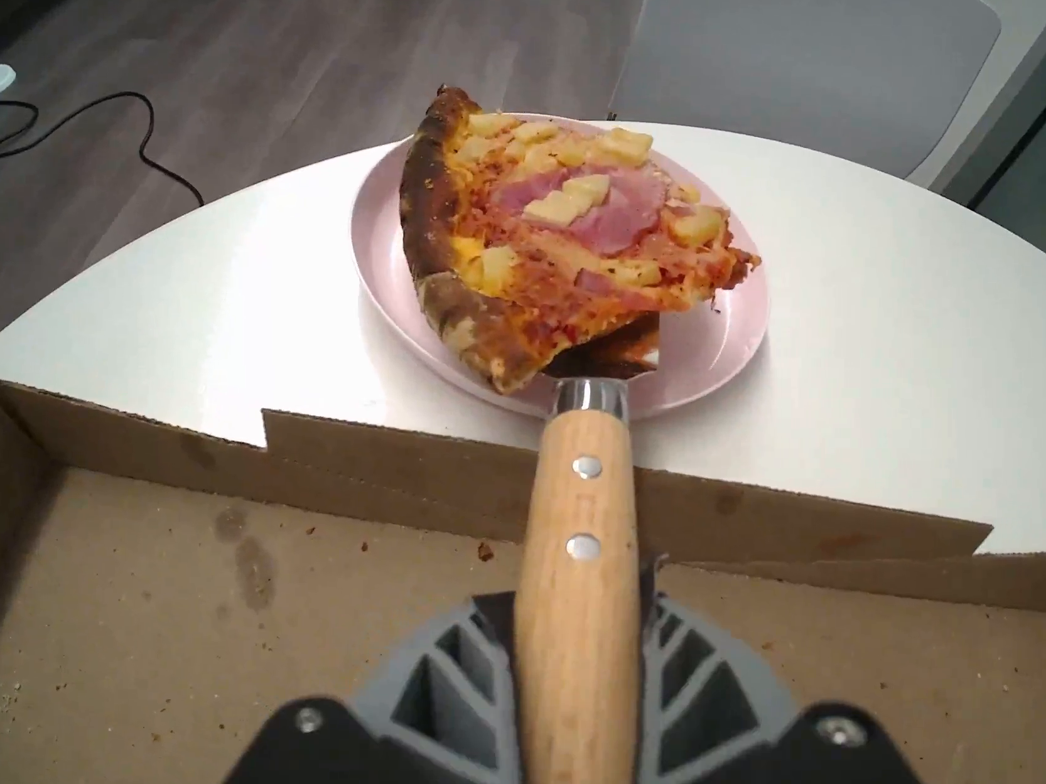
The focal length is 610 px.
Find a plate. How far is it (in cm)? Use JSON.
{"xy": [706, 346], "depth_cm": 26.5}
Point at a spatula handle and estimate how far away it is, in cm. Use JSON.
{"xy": [577, 610], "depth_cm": 10.0}
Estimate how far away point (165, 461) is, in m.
0.177
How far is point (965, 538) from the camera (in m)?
0.207
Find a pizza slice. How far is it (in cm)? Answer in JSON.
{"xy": [549, 242], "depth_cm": 22.0}
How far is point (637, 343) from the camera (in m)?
0.193
